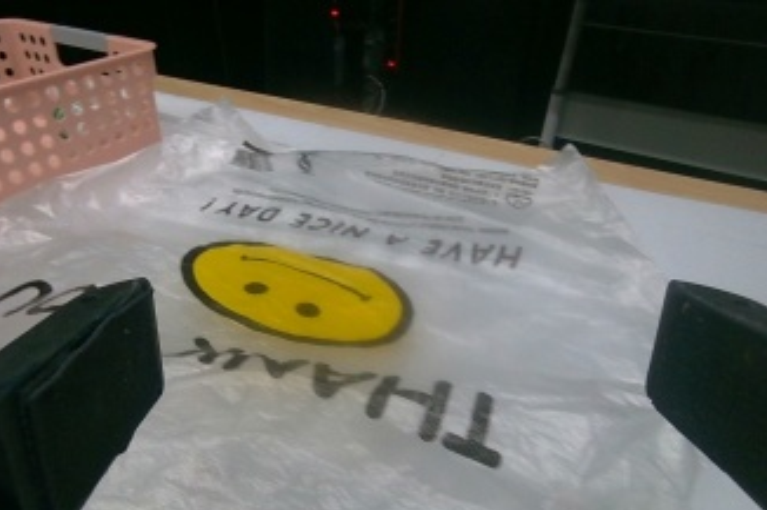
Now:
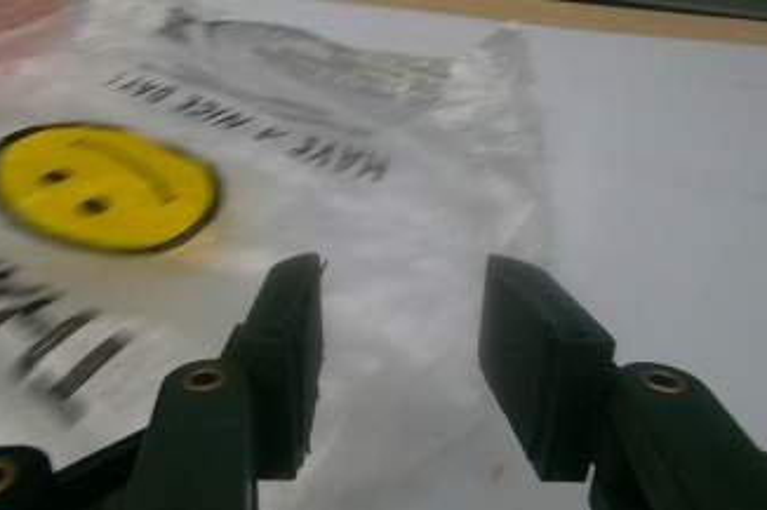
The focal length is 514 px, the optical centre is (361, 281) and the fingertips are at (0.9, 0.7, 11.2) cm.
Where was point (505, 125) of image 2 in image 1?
[595, 217]
